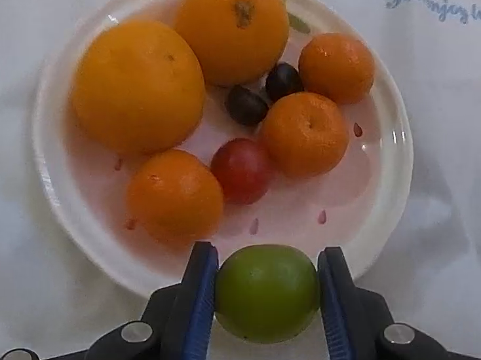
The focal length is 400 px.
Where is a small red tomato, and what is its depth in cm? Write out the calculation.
Pixel: (241, 171)
Edges: (229, 141), (256, 201)
Size in the image = sqrt((256 - 229)**2 + (201 - 141)**2) = 66 px
True size ~ 3.1 cm
Distance from the camera = focal length * true size / size in the image = 400 * 3.1 / 66 = 18.8 cm
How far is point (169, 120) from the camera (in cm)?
16.9
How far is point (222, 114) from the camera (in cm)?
21.8
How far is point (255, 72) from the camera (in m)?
0.21
